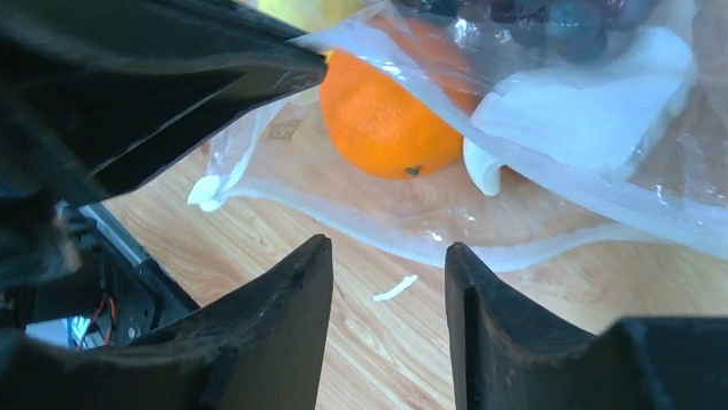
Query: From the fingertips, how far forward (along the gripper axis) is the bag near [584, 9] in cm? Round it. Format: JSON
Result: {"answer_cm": 9}
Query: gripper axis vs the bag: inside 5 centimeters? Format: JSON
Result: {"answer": false}
